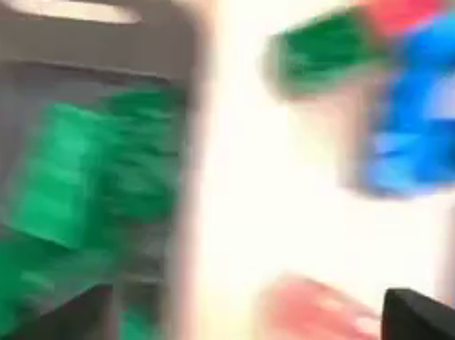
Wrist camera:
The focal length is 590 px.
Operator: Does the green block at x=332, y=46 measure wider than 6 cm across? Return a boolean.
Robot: false
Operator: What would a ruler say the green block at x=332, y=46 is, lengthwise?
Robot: I'd guess 5.2 cm.
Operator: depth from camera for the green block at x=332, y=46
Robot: About 31.1 cm from the camera.
